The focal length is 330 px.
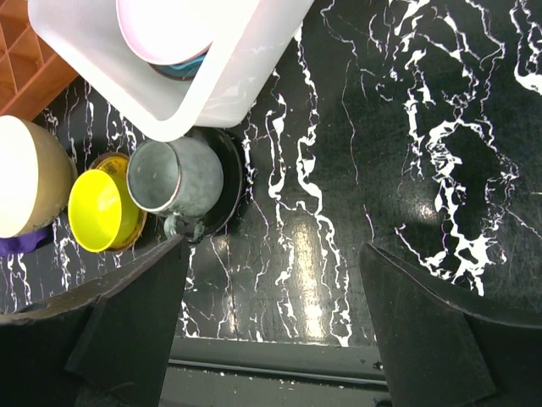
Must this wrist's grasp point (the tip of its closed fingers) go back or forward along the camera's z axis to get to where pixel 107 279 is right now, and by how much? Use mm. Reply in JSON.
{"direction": "back", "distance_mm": 52}

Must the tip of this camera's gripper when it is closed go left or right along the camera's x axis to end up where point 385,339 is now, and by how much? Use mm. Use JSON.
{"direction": "right", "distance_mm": 40}

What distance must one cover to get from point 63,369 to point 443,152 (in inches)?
12.98

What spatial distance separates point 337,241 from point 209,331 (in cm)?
21.4

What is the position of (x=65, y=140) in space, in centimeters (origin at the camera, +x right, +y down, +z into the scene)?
(-36.3, -11.6, 57.2)

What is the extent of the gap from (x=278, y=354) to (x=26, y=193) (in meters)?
0.50

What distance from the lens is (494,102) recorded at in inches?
11.53

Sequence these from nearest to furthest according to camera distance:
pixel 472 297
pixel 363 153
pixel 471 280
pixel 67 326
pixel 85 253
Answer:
pixel 67 326 → pixel 472 297 → pixel 471 280 → pixel 363 153 → pixel 85 253

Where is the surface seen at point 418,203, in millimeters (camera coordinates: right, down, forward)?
(140, -4, 321)

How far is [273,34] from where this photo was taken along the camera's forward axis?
13.32 inches

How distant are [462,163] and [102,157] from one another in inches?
18.85

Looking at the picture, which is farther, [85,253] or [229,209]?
[85,253]

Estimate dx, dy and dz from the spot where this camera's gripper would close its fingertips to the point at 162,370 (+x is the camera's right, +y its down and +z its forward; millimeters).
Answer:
(-38, 39, -32)

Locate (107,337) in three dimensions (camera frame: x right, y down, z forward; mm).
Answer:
(-41, 32, 80)

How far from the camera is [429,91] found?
0.32m

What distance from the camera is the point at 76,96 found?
0.56 metres

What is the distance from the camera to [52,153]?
0.48 metres

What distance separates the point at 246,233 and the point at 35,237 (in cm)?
43.8

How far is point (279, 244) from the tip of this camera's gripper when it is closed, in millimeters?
240

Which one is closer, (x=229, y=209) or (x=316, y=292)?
(x=316, y=292)

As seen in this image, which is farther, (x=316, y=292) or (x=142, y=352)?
(x=316, y=292)

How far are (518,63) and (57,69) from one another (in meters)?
0.62

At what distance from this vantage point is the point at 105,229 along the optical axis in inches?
19.35

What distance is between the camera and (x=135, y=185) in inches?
14.76

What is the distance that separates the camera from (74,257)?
56.3 cm

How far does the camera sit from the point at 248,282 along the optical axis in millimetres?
408

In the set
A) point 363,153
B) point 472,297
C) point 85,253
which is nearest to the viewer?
point 472,297
